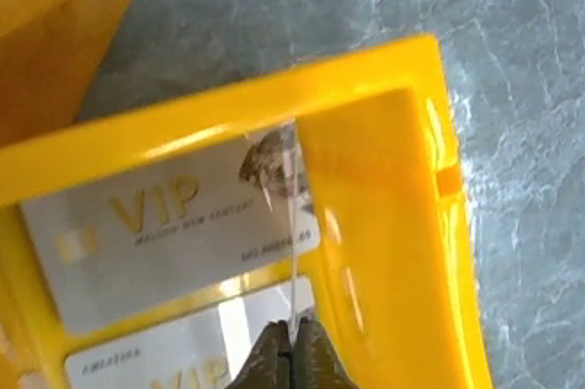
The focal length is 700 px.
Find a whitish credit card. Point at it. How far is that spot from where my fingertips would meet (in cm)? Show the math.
Where the fingertips would meet: at (292, 339), depth ≈ 14.9 cm
Whitish credit card: at (143, 237), depth ≈ 20.8 cm
Ahead = object depth - fingertip depth = 20.8 - 14.9 = 5.9 cm
Right of the fingertips ≈ -4.5 cm
Down from the fingertips ≈ -2.3 cm
Straight-line distance = sqrt(ahead^2 + right^2 + down^2) = sqrt(5.9^2 + (-4.5)^2 + (-2.3)^2) = 7.8 cm
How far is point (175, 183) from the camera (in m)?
0.208
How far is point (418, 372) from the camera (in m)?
0.206
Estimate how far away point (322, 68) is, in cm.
14.9
